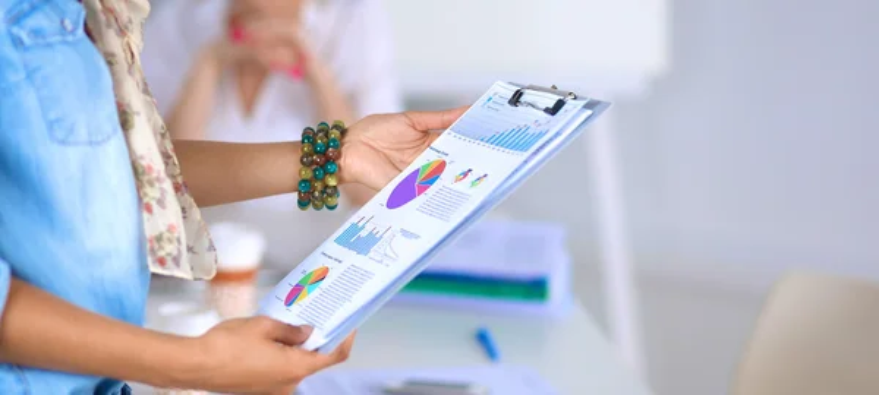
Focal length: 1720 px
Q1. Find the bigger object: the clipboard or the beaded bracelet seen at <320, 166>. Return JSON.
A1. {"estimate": "clipboard"}

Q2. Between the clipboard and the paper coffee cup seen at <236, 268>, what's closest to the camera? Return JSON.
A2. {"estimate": "clipboard"}

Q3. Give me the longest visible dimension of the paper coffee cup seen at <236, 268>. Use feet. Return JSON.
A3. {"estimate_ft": 0.3}

